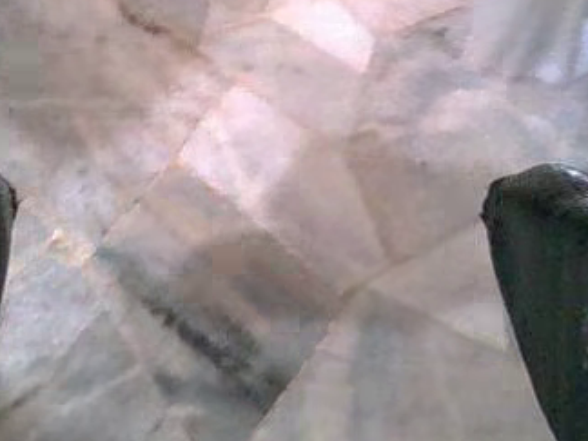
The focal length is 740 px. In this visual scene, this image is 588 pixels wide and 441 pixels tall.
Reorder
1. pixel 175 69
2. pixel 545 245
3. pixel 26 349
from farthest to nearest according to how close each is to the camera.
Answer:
pixel 175 69 → pixel 26 349 → pixel 545 245

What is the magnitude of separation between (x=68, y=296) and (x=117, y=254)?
0.070 metres

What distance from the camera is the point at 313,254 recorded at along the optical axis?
2.831 feet

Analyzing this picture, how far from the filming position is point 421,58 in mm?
1031

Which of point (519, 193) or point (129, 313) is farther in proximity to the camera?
point (129, 313)

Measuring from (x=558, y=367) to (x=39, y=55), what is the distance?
96.2 centimetres

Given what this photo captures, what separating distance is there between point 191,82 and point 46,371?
0.403 meters

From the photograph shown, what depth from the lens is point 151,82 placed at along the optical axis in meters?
0.944

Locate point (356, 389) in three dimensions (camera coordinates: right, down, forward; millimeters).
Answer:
(65, 179, 805)

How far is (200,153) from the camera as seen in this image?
0.903 meters

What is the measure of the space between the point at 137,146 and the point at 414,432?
454 mm

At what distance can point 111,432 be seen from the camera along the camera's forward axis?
748 millimetres

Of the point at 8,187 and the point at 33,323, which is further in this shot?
the point at 33,323

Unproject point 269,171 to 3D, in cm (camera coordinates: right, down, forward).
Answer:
(-3.1, -5.9, 90.4)

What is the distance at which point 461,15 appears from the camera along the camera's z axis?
1088mm

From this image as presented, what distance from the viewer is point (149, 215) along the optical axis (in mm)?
854

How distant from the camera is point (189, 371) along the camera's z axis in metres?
0.786

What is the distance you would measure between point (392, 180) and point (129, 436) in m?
0.428

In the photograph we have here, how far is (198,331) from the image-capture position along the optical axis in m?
0.805

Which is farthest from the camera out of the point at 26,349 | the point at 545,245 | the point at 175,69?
the point at 175,69

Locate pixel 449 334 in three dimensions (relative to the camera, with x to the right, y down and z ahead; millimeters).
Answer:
(170, 127, 847)

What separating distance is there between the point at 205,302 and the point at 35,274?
0.191 m
